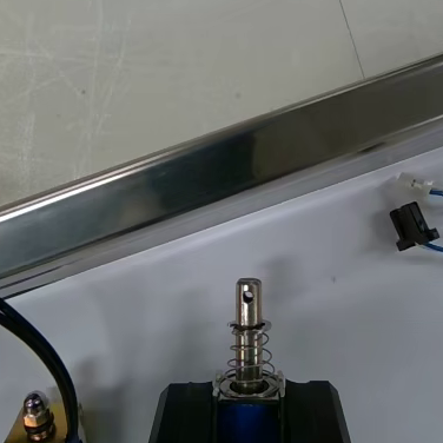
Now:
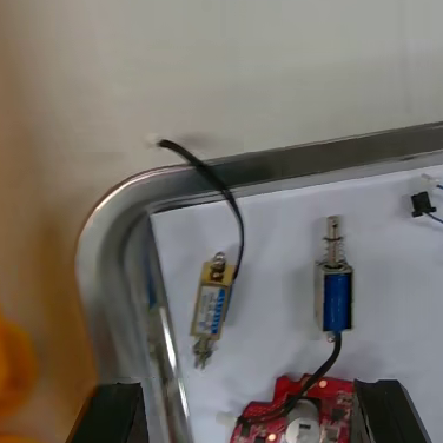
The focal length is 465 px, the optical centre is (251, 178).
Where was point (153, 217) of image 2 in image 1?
out of view
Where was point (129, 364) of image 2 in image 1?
out of view
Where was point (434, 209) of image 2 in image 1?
[434, 232]
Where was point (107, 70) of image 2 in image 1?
out of view
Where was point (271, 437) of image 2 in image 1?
out of view
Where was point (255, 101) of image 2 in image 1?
[67, 100]
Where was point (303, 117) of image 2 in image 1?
[162, 111]
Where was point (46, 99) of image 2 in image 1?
out of view
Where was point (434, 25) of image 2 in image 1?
out of view
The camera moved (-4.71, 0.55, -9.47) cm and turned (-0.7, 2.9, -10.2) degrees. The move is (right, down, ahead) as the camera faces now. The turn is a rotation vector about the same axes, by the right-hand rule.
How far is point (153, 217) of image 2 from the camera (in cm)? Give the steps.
Same point in image 1: out of view, so can't triangulate
Depth ≈ 19.8 cm
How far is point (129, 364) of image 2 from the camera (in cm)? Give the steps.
Same point in image 1: out of view, so can't triangulate
Depth ≈ 18.8 cm
